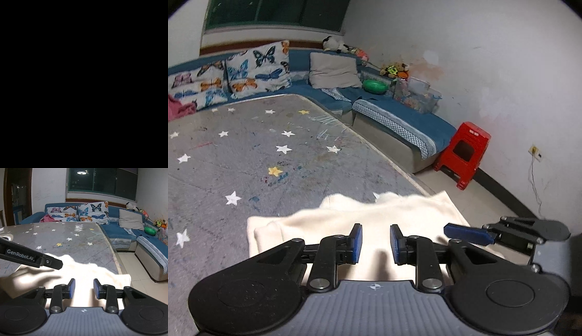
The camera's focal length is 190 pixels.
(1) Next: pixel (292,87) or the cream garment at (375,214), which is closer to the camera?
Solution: the cream garment at (375,214)
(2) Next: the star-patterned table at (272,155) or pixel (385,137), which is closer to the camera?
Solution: the star-patterned table at (272,155)
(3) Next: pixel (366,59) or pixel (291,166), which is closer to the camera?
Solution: pixel (291,166)
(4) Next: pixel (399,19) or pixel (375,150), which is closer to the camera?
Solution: pixel (375,150)
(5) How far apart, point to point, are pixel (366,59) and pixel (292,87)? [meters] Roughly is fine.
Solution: roughly 1.14m
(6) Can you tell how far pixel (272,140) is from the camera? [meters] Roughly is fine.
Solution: roughly 0.30m
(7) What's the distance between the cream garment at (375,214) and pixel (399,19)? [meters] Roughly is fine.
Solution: roughly 2.51m
